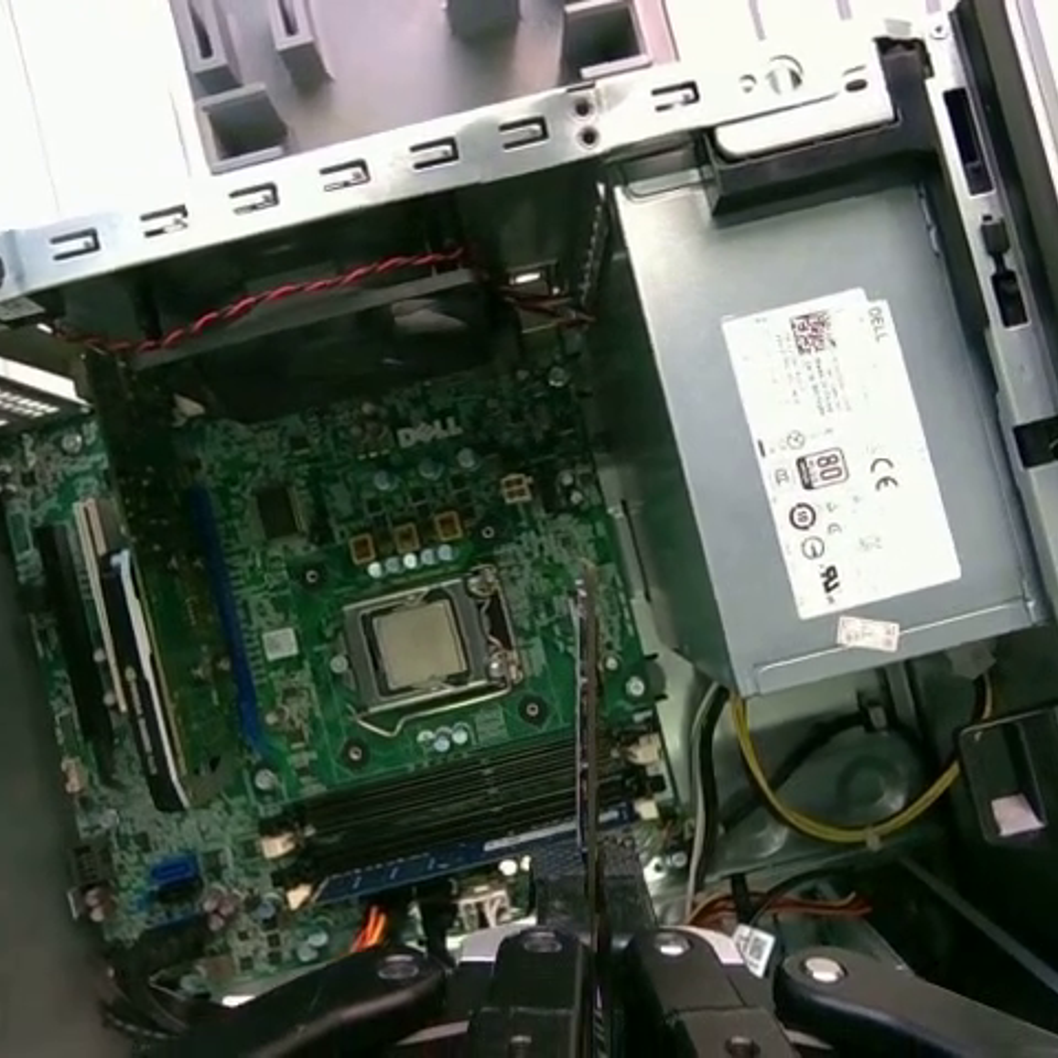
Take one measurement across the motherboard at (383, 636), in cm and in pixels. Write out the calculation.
True size ≈ 24.1 cm
Edges: (50, 699), (626, 591)
Size in the image = sqrt((626 - 50)^2 + (699 - 591)^2) = 586 px
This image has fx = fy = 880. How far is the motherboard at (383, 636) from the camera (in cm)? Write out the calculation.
Depth = focal length * true size / size in the image = 880 * 24.1 / 586 = 36.2 cm
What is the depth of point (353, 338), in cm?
25.6
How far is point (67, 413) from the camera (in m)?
0.356
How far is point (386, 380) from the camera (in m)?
0.314
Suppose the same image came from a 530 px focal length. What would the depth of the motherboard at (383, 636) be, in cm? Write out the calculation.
Depth = focal length * true size / size in the image = 530 * 24.1 / 586 = 21.8 cm
